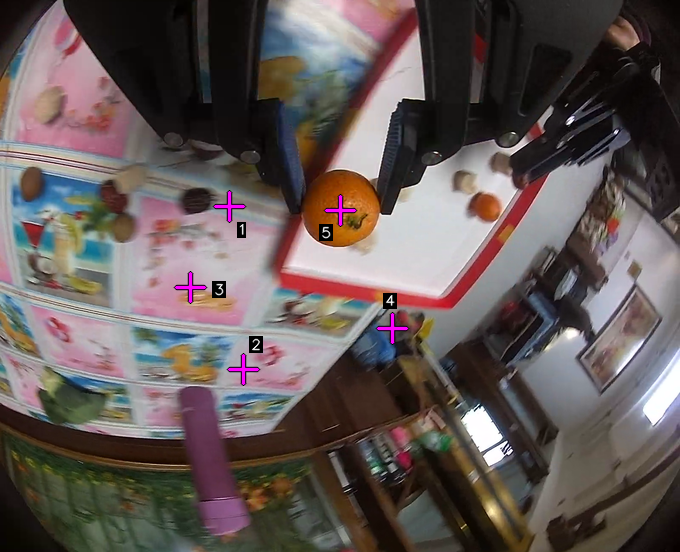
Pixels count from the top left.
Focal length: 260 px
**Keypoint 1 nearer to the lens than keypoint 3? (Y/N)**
Y.

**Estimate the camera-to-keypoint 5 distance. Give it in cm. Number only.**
10.7

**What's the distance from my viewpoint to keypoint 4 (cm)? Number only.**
211.2

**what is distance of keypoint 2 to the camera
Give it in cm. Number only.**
33.2

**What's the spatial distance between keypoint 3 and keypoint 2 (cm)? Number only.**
17.2

